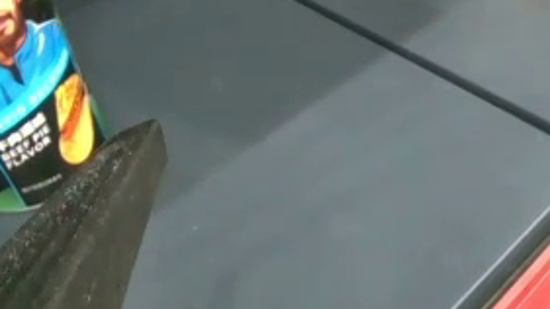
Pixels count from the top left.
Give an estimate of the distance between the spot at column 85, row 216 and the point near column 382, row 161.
205 millimeters or so.
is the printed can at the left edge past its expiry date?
I can't tell from the photo whether it's past its expiry date.
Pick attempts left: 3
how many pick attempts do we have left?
There are 3 pick attempts left.
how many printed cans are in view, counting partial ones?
Just one
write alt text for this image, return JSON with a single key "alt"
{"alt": "Close-up of a dark gripper finger in front of a dark grey surface, with a printed can partly in view at the left and a red edge at the lower right"}
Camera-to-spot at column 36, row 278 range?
The depth is 89 millimeters.
